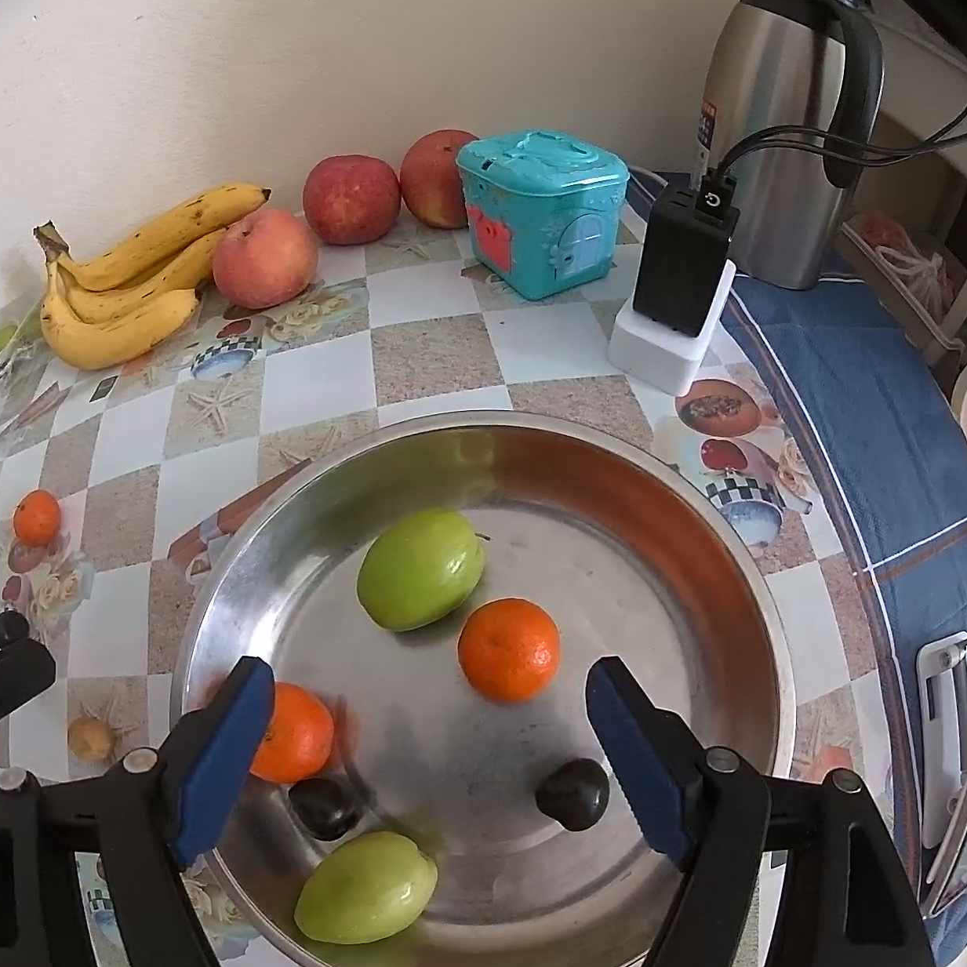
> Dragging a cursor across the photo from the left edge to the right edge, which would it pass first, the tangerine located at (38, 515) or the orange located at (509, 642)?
the tangerine
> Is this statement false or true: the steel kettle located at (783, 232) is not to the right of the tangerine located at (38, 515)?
false
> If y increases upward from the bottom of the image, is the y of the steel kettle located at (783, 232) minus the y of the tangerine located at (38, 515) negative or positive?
positive
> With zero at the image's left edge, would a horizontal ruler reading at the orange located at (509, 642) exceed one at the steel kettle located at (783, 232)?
no
